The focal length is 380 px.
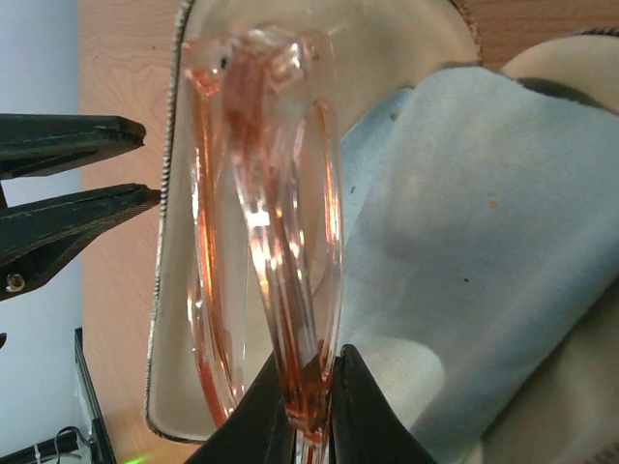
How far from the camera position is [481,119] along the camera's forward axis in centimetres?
9.2

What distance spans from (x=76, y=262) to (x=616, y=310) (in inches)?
30.01

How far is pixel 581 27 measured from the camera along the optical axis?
0.076 m

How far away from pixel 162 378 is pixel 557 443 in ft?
0.336

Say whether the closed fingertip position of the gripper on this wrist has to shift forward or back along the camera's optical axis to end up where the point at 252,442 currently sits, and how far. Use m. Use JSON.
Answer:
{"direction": "back", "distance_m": 0.042}

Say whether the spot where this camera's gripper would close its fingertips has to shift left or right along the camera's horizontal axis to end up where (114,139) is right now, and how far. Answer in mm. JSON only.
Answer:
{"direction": "left", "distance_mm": 54}

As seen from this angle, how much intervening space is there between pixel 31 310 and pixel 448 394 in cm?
77.4

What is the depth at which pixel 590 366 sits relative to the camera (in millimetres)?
79

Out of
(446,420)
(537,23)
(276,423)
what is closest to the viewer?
(276,423)

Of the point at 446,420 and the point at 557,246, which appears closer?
the point at 557,246

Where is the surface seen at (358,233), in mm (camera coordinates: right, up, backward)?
(17, -1, -128)

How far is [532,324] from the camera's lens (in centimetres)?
8.7

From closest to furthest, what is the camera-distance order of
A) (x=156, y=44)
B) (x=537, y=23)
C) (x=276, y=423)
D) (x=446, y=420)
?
1. (x=276, y=423)
2. (x=537, y=23)
3. (x=446, y=420)
4. (x=156, y=44)

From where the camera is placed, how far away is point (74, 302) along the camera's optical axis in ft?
2.297

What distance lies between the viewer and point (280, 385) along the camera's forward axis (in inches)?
2.79

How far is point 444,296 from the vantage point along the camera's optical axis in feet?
0.343

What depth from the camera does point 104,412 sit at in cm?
56.9

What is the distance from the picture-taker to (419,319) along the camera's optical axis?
11.2 centimetres

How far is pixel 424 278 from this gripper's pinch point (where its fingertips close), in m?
0.039

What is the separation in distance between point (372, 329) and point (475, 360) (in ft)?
0.117

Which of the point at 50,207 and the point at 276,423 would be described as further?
the point at 50,207

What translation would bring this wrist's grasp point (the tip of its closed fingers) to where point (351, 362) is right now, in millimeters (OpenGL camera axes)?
(7, 5, 16)

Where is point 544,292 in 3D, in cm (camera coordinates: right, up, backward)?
(5.3, -1.4, -8.5)

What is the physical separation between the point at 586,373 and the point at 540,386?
11mm

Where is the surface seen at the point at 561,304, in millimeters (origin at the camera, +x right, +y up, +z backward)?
(55, -16, -82)

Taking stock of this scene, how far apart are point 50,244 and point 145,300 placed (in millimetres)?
228

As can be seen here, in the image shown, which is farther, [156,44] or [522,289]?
[156,44]
